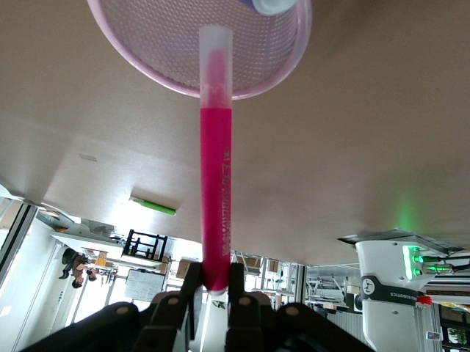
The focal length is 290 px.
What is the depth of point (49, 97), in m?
0.36
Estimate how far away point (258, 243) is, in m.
1.04
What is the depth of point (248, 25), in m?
0.14
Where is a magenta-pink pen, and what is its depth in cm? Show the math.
Location: (217, 161)
Endpoints: (215, 25), (215, 293)
Size in the image = 293 - 25 = 268 px
True size ≈ 12.3 cm
Depth = focal length * true size / size in the image = 290 * 12.3 / 268 = 13.3 cm
